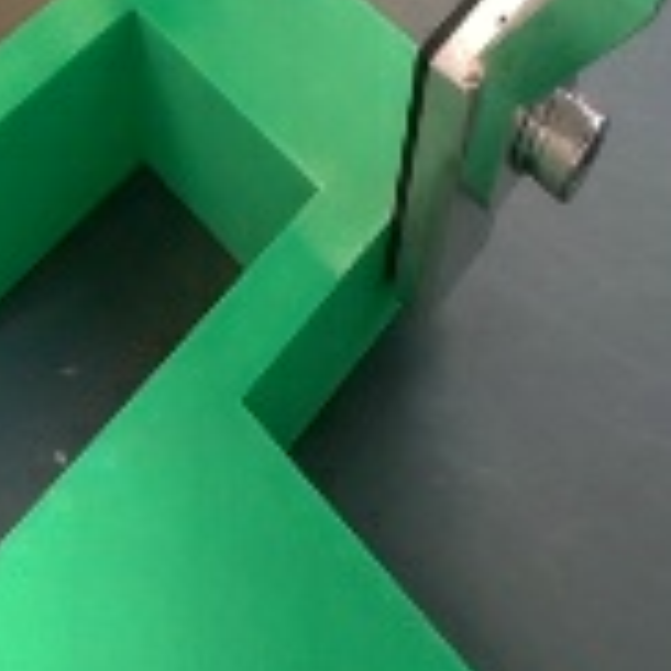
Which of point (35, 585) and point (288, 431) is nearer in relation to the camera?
point (35, 585)

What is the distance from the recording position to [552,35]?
4.42 inches

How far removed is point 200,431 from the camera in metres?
0.124

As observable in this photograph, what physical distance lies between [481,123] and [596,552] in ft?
0.183

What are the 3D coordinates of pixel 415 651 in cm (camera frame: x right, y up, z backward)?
(1.0, -3.1, -11.5)

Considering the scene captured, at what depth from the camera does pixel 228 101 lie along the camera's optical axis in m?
0.150

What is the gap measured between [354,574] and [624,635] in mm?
47

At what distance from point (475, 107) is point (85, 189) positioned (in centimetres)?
7.4

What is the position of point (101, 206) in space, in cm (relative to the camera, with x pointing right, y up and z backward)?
(-4.4, 1.8, -15.7)

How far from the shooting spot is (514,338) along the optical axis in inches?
6.16

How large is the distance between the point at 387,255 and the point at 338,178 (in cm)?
1.4

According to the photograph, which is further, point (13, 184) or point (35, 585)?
point (13, 184)

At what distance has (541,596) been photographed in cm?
13.8

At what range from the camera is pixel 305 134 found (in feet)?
0.486

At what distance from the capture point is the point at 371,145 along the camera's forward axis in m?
0.149

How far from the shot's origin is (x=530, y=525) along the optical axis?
0.143 metres

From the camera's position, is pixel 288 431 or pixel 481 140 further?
pixel 288 431

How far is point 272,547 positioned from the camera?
0.118m

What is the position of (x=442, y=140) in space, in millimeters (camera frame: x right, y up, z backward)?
(15, 21, -125)

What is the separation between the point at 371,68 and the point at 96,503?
0.077 metres
